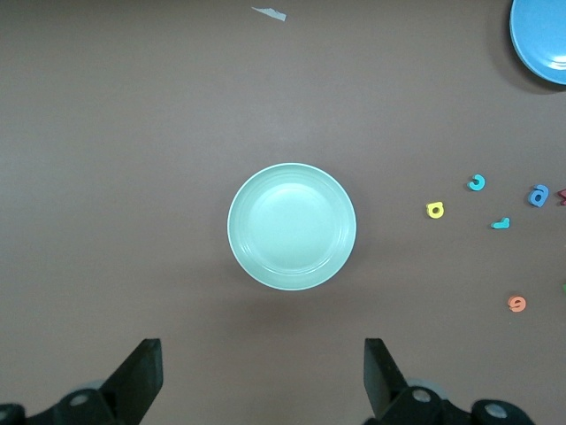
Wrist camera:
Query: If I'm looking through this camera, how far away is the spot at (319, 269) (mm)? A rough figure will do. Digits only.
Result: 545
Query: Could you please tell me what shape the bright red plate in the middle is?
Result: Round, but it's pale green, not red.
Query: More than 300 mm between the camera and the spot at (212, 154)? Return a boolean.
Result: true
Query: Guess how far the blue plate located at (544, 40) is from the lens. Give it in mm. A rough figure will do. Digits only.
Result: 517
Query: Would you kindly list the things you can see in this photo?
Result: There are a pale green plate, part of a blue plate, several small colourful character-shaped pieces, a small pale scrap and two black gripper parts on a grey-brown surface.
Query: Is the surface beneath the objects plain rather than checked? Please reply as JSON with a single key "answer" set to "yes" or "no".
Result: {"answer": "yes"}
